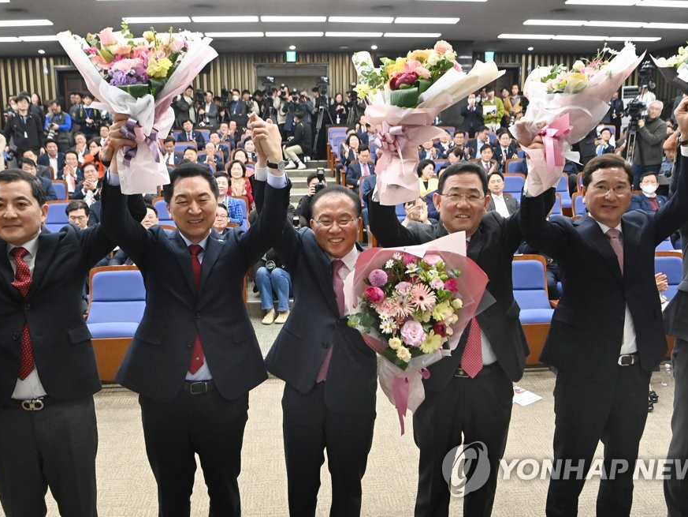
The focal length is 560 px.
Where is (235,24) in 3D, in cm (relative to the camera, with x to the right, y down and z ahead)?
(-217, -464, 1118)

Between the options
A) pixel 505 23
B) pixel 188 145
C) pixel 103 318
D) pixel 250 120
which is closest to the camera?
pixel 250 120

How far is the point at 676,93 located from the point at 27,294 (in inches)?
688

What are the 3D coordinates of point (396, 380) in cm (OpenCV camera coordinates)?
(17, 39, 180)

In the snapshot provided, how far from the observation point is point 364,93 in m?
1.83

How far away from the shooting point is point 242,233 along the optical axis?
198 cm

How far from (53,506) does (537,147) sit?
2.50 m

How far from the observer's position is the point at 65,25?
10736 mm

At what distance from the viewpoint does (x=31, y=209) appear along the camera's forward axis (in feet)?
5.82

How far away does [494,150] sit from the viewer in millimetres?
8847

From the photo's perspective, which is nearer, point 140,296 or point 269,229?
point 269,229

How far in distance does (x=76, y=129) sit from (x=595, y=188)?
1032 cm

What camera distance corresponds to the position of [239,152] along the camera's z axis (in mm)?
7193

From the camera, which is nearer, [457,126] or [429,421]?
[429,421]

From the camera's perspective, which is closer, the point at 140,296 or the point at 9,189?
the point at 9,189

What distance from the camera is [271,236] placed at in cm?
185

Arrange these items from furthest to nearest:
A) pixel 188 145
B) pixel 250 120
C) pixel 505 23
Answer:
pixel 505 23 → pixel 188 145 → pixel 250 120

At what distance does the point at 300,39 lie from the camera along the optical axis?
12967 mm

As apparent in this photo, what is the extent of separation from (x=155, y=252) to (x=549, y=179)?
1286 mm

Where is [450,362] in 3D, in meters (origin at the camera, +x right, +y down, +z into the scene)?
(0.35, 0.34, 1.88)

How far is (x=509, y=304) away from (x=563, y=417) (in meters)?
0.48

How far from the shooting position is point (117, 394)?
12.2ft

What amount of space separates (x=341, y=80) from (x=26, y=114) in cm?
795
